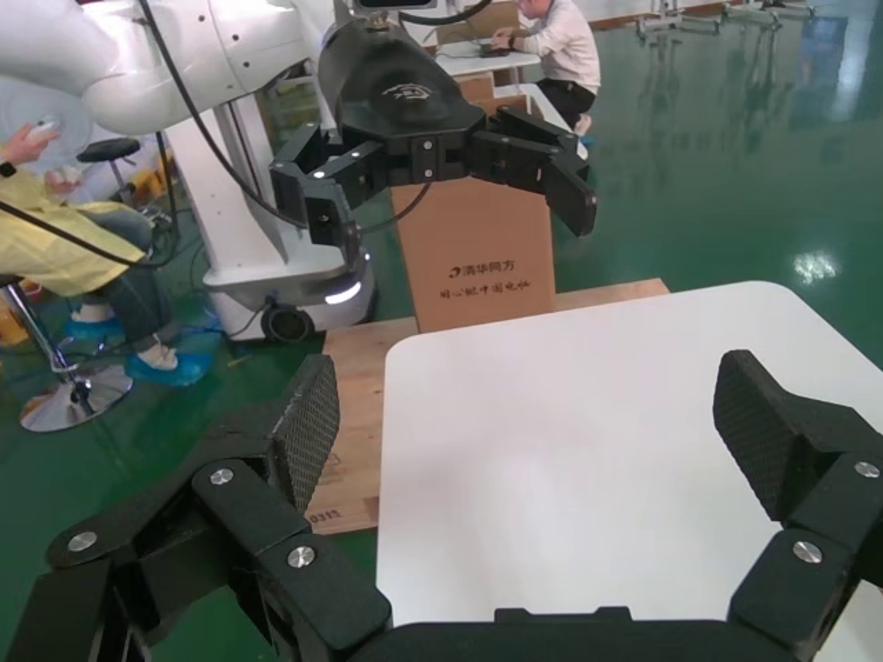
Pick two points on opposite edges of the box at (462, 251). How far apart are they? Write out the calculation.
True size ≈ 36.3 cm
Edges: (404, 261), (551, 238)
Size in pixels = sqrt((551 - 404)^2 + (261 - 238)^2) = 149 px
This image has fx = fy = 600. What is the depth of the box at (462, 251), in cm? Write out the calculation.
Distance from the camera = focal length * true size / size in pixels = 600 * 36.3 / 149 = 146.2 cm
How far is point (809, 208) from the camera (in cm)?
236.1
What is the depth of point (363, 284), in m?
2.176
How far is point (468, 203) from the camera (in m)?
1.393
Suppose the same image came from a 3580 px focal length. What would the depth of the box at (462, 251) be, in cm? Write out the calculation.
Distance from the camera = focal length * true size / size in pixels = 3580 * 36.3 / 149 = 872.2 cm
